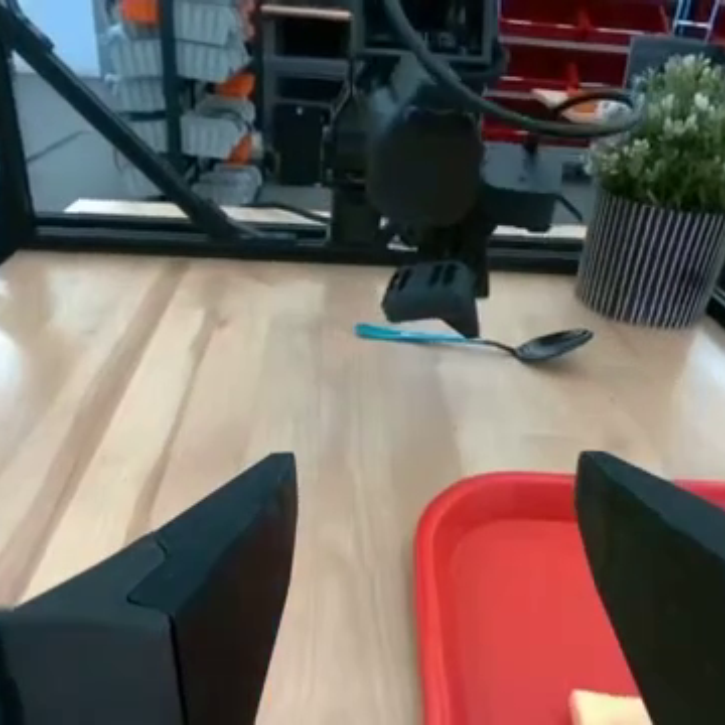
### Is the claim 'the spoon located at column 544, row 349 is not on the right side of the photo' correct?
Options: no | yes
no

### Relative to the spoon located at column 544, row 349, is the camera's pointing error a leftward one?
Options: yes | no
yes

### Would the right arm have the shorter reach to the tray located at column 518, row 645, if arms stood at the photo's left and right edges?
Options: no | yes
yes

